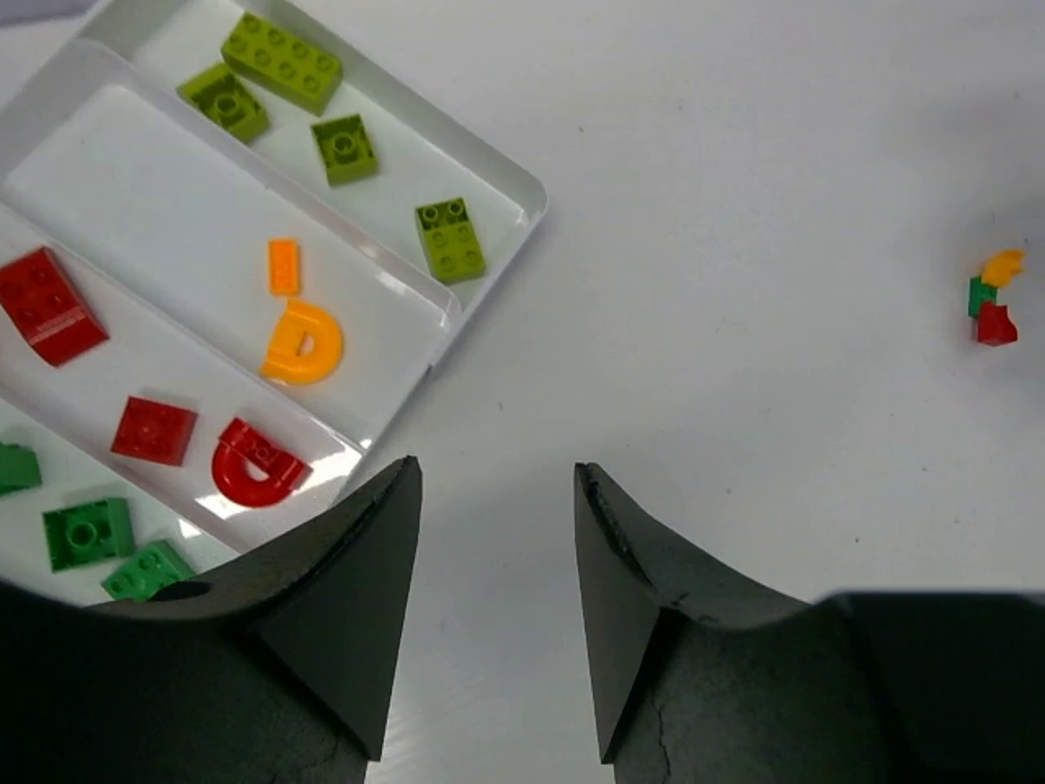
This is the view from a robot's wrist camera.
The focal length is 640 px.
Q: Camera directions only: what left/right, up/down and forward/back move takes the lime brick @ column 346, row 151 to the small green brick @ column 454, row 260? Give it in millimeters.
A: 65 mm to the right, 66 mm down, 5 mm forward
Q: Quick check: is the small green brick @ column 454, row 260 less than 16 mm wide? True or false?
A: False
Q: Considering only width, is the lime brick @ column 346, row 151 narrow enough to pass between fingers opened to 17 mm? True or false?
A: False
